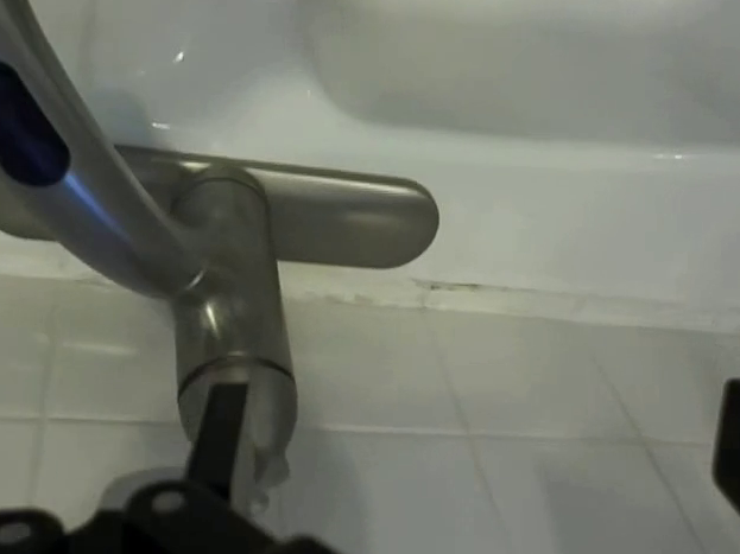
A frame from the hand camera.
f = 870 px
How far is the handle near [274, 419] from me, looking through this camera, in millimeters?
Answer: 347
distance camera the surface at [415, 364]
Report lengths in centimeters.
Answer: 51.7
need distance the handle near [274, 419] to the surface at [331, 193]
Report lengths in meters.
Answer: 0.181
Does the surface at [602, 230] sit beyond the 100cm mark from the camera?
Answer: Nope.
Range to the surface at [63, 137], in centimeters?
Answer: 23.8
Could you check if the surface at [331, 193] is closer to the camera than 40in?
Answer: Yep.
